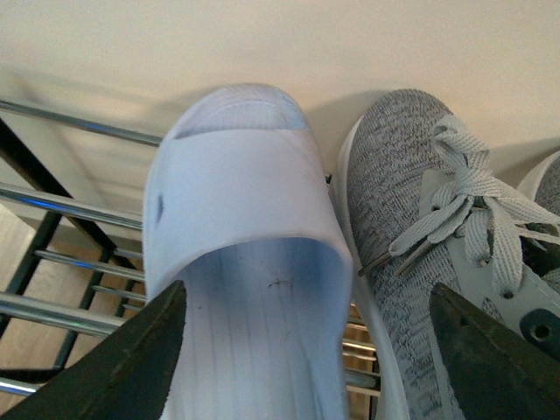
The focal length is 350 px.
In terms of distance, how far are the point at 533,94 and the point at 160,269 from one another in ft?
0.757

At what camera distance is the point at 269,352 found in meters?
0.164

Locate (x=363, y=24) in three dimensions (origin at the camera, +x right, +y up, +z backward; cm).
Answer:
(4.4, 10.0, -18.3)

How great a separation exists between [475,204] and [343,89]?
4.90 inches

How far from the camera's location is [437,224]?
0.135m

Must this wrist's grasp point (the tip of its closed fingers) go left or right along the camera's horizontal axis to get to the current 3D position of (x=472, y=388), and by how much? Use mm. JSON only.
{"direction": "right", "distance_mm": 37}

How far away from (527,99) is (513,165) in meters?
0.071

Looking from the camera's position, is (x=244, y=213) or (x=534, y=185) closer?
(x=244, y=213)

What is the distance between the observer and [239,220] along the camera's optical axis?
0.136 m

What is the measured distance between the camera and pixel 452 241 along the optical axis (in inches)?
5.15

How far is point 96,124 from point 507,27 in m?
0.287

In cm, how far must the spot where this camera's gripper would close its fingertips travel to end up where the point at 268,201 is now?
5.2

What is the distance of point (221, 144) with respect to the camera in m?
0.170

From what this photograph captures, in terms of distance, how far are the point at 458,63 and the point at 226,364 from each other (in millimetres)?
202

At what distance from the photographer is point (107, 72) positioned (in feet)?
0.786

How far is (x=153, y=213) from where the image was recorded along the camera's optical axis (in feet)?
0.561

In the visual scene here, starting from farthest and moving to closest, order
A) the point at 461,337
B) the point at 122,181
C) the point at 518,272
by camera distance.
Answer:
the point at 122,181
the point at 518,272
the point at 461,337

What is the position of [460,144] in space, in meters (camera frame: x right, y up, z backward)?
(0.066, 0.026, -0.127)

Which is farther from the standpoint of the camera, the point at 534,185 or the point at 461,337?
the point at 534,185

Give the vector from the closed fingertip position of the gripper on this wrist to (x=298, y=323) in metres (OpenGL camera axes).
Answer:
(0.001, -0.031, -0.069)

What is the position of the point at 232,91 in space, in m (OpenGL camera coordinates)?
(-0.029, 0.073, -0.208)

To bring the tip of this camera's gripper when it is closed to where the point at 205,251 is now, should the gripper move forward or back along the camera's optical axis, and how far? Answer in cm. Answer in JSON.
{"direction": "forward", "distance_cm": 3.2}

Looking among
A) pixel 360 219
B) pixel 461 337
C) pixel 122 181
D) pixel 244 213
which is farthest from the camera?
pixel 122 181

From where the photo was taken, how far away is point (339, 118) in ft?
0.799

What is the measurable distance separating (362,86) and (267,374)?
0.174 m

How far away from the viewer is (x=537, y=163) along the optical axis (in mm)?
259
